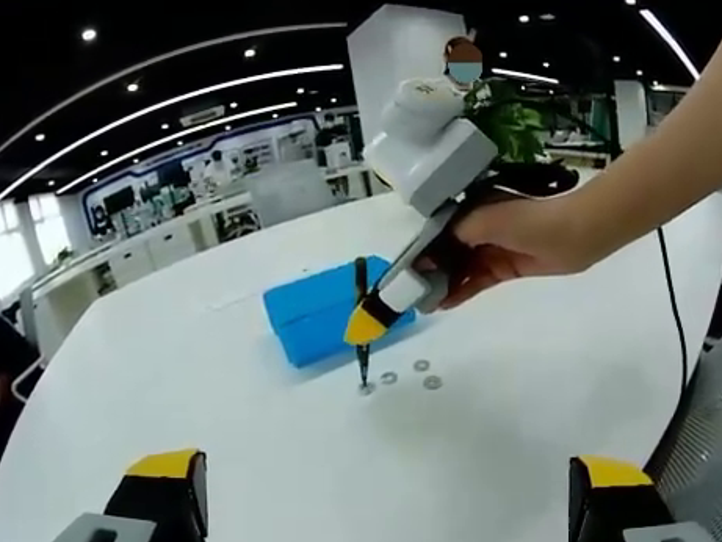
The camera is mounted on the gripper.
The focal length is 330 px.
From the look of it, the container at (x=314, y=321) is 33.1 centimetres from the camera.
The distance separating the container at (x=314, y=321) and the desk at (x=187, y=409) is roughly 17.8 centimetres.
The depth of the dark tweezers at (x=361, y=284) is 25.7 centimetres.
The photo places the spot at (x=119, y=403) at a depth of 33.2 centimetres.
The distance of the dark tweezers at (x=361, y=284) from the spot at (x=558, y=320) is about 23.0 centimetres.
